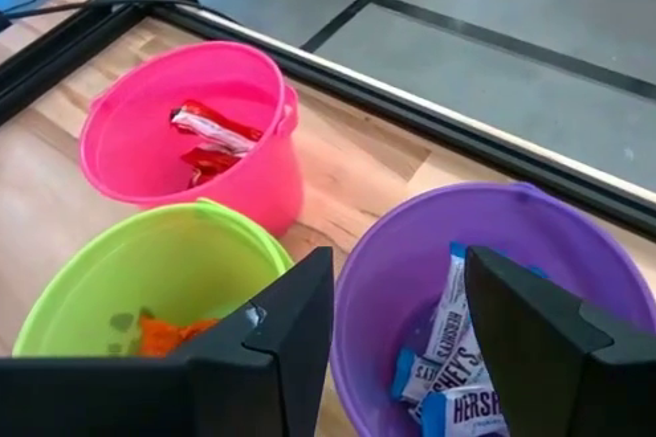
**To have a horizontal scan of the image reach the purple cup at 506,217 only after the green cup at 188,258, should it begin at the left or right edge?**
left

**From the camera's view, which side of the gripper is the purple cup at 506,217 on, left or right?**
right

